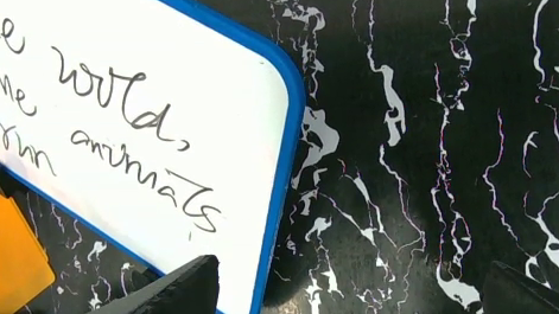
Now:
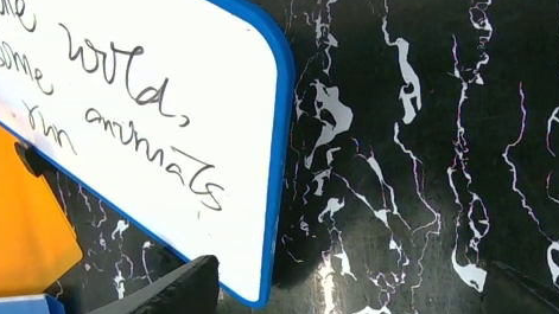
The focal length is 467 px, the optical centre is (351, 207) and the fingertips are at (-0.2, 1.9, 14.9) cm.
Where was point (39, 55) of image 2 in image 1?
[24, 76]
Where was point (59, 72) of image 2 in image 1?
[46, 94]
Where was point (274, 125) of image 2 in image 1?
[281, 149]
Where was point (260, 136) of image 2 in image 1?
[263, 161]
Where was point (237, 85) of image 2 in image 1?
[244, 112]
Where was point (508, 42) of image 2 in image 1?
[486, 71]
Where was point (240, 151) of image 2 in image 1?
[241, 174]
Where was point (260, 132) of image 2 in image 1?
[263, 156]
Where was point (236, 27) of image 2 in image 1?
[246, 59]
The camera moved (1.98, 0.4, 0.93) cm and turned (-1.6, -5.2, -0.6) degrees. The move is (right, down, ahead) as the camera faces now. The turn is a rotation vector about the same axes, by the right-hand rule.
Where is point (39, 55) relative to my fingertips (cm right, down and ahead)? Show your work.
Match in image 1: (24, 76)
Lens distortion: small
Without the rotation = (24, 76) rotated by (1.6, 5.2, 0.6) degrees = (83, 67)
Parallax in x = 83 - 39 = 44 px
Pixels from centre = 83 - 351 = -268 px
Depth = (focal length × move right - pixels from centre × move ahead) / parallax = (467 × 1.98 - (-268) × 0.93) / 44 = (924.66 - (-249.24)) / 44 = 1173.9 / 44 = 26.7 cm
Right of the camera ≈ -18.1 cm
Down from the camera ≈ -8.9 cm
Offset = (right, down, depth) - fingertips = (-18.1, -8.9, 26.7) - (-0.2, 1.9, 14.9) = (-17.9, -10.8, 11.8) cm
Between the fingers? no
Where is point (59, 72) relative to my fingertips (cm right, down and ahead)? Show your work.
Match in image 1: (46, 94)
Lens distortion: small
Without the rotation = (46, 94) rotated by (1.6, 5.2, 0.6) degrees = (103, 84)
Parallax in x = 103 - 59 = 44 px
Pixels from centre = 103 - 351 = -248 px
Depth = (focal length × move right - pixels from centre × move ahead) / parallax = (467 × 1.98 - (-248) × 0.93) / 44 = (924.66 - (-230.64)) / 44 = 1155.3 / 44 = 26.3 cm
Right of the camera ≈ -16.6 cm
Down from the camera ≈ -7.8 cm
Offset = (right, down, depth) - fingertips = (-16.6, -7.8, 26.3) - (-0.2, 1.9, 14.9) = (-16.4, -9.7, 11.4) cm
Between the fingers? no
